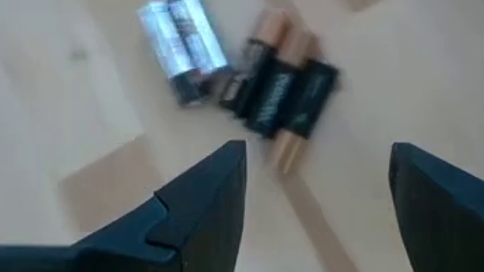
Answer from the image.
- What about the silver battery at (x=187, y=10), within 0.05 meters of the jaw tips? Answer yes or no.
- no
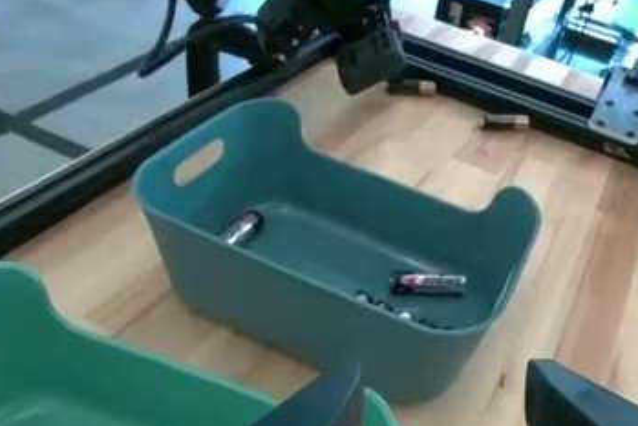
- What about the lighter teal bin at (x=355, y=227), within 0.7 meters of the jaw tips? Answer yes or no.
- yes
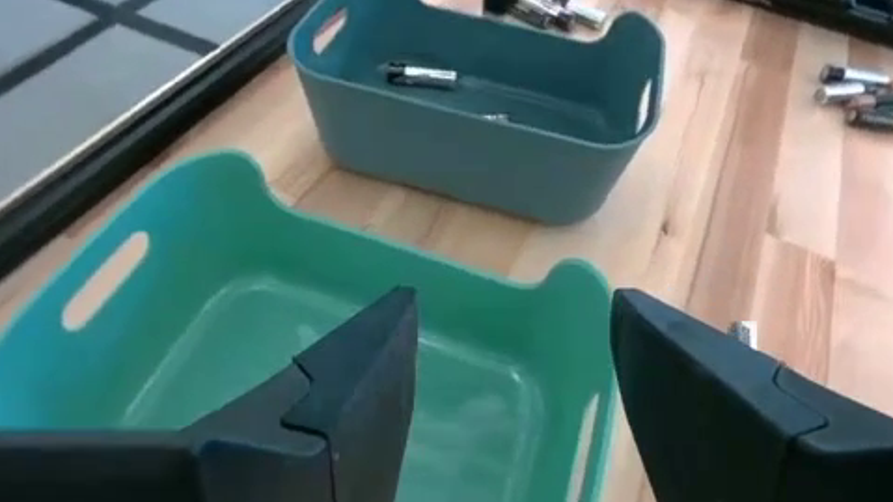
- What about the teal bin at (x=519, y=142), within 0.4 meters of the jaw tips? Answer yes or no.
- yes
